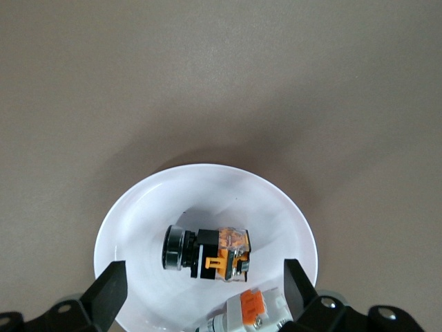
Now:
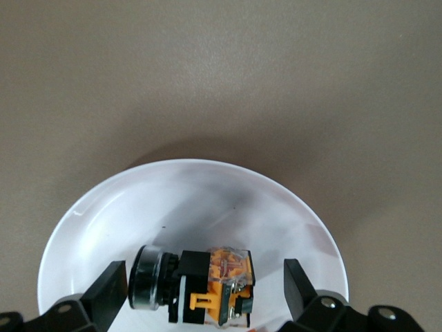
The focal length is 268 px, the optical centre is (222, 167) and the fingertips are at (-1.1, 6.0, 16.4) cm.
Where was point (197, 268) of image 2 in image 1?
[210, 240]
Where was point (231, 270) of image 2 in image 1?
[234, 242]
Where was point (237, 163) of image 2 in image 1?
[238, 166]
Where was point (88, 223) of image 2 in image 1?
[128, 210]
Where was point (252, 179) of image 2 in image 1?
[250, 178]
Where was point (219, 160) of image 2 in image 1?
[224, 164]
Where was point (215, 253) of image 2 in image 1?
[222, 231]
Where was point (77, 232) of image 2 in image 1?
[121, 217]
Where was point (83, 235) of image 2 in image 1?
[126, 219]
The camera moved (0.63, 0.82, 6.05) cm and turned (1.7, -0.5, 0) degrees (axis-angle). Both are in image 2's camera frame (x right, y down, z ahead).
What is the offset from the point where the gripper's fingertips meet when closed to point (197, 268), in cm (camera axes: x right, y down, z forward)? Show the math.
Match in image 1: (210, 240)
Lens distortion: small
With the camera's turn undone = (210, 240) rotated by (-1.7, 0.5, 0) degrees = (212, 249)
Disparity in y = 249 - 268 = -19 px
Pixels from centre = 249 - 167 = 82 px
Depth = (focal length · move down - pixels from centre · move ahead) / disparity = (268 · 0.82 - 82 · 6.05) / (-19) = (219.76 - 496.1) / (-19) = -276.34 / (-19) = 14.5 cm
Right of the camera = (x - centre x) · depth / focal length = (197 - 222) · 14.5 / 268 = -1.4 cm
Down from the camera = (y - centre y) · depth / focal length = (268 - 167) · 14.5 / 268 = 5.5 cm
Offset = (right, down, depth) - fingertips = (-1.4, 5.5, 14.5) - (-1.1, 6.0, 16.4) = (-0.3, -0.5, -1.9) cm
Between the fingers? yes
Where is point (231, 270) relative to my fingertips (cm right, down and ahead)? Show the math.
Match in image 1: (234, 242)
Lens distortion: small
With the camera's turn undone = (234, 242) rotated by (-1.7, 0.5, 0) degrees = (236, 251)
Disparity in y = 251 - 270 = -19 px
Pixels from centre = 251 - 167 = 84 px
Depth = (focal length · move down - pixels from centre · move ahead) / disparity = (268 · 0.82 - 84 · 6.05) / (-19) = (219.76 - 508.2) / (-19) = -288.44 / (-19) = 15.2 cm
Right of the camera = (x - centre x) · depth / focal length = (231 - 222) · 15.2 / 268 = 0.5 cm
Down from the camera = (y - centre y) · depth / focal length = (270 - 167) · 15.2 / 268 = 5.8 cm
Offset = (right, down, depth) - fingertips = (0.5, 5.8, 15.2) - (-1.1, 6.0, 16.4) = (1.6, -0.2, -1.2) cm
Between the fingers? yes
